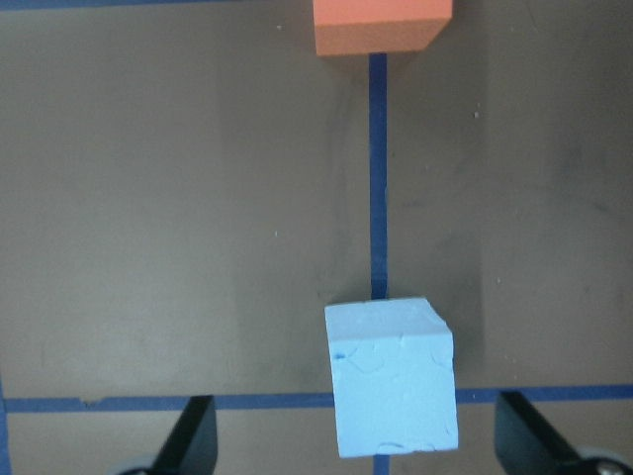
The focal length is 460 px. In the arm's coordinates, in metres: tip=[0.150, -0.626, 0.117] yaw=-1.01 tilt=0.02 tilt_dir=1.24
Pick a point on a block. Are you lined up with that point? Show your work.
Block: pixel (390, 345)
Spot straight below the gripper: (345, 346)
Offset right in the image ≈ 0.021 m
Offset up in the image ≈ 0.000 m
Image right, in the arm's axes = (cos(yaw), sin(yaw)) = (cos(-1.01), sin(-1.01)) = (0.532, -0.847)
Image up, in the arm's axes = (-sin(yaw), cos(yaw)) = (0.847, 0.532)
Move = offset right × image right + offset up × image up = 0.021 × (0.532, -0.847) + 0.000 × (0.847, 0.532) = (0.011, -0.018) m
Target = tip + move = (0.150, -0.626) + (0.011, -0.018) = (0.161, -0.644) m
Length of the move = √(0.011² + (-0.018)²) = 0.021 m
Lined up (within 0.02 m)? 0.021 ≥ 0.02, so no
